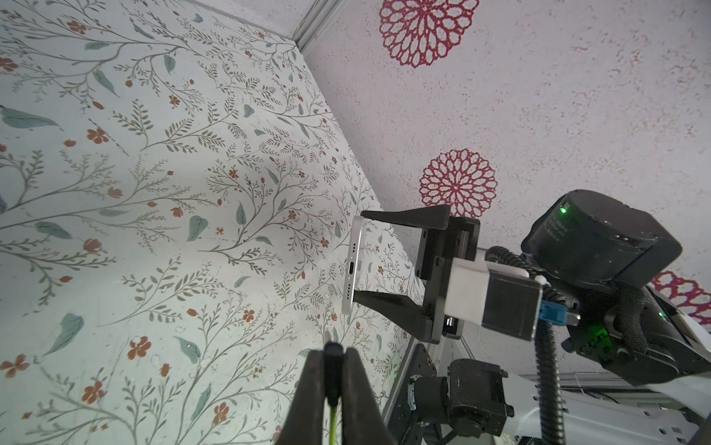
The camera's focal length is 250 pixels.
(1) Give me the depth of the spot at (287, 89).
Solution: 19.7 in
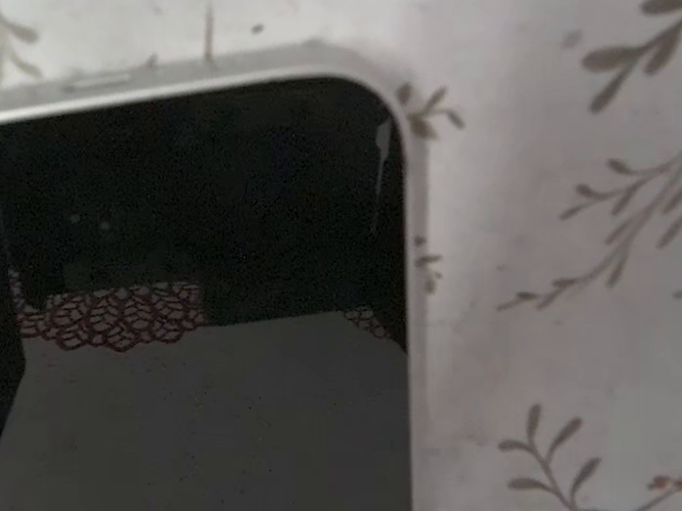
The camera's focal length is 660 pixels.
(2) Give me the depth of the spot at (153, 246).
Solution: 3.4 in
